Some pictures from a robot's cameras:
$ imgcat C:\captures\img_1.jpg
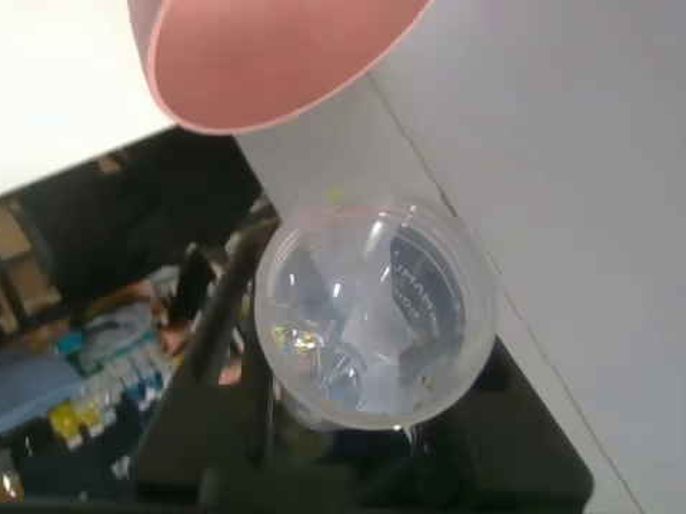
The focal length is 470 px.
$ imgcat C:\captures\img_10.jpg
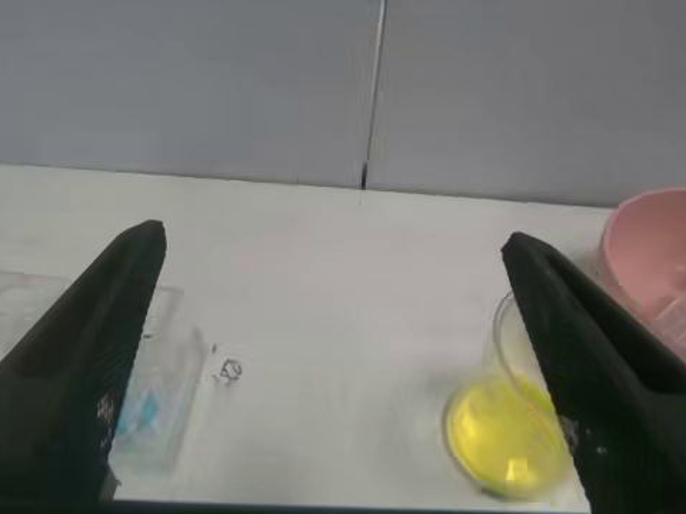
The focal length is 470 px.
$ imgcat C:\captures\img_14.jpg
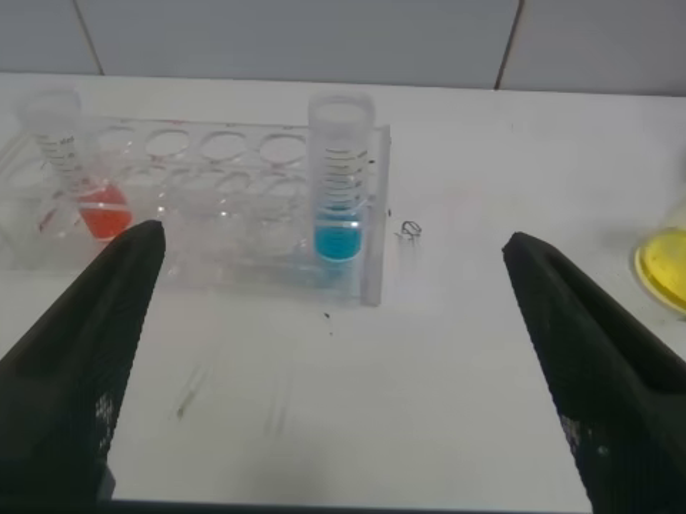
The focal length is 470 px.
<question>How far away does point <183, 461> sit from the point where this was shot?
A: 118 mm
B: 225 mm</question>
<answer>B</answer>
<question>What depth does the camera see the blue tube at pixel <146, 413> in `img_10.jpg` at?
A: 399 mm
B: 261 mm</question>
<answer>B</answer>
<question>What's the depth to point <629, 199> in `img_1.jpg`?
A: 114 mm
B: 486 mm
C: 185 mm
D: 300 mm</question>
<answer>D</answer>
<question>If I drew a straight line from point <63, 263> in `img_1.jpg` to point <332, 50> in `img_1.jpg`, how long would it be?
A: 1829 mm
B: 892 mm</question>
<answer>B</answer>
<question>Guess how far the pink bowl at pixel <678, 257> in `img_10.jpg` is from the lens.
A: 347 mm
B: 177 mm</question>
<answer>A</answer>
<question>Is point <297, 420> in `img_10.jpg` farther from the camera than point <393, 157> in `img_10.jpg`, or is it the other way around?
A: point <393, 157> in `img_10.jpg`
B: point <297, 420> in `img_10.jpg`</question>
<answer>A</answer>
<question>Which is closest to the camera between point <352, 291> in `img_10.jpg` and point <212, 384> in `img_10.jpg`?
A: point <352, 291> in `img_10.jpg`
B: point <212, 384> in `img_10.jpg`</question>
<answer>B</answer>
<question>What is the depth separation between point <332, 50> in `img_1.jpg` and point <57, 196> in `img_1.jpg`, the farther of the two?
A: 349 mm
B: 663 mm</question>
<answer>B</answer>
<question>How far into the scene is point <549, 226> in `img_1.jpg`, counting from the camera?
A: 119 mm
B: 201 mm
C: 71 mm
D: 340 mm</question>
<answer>D</answer>
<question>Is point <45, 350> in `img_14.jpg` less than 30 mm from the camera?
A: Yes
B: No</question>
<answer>B</answer>
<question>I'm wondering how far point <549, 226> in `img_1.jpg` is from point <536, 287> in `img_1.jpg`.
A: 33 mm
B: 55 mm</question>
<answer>B</answer>
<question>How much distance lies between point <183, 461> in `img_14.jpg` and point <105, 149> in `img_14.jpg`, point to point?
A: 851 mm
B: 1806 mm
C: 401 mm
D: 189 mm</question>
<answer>D</answer>
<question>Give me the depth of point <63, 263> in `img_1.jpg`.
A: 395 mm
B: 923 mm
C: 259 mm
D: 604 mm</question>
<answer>B</answer>
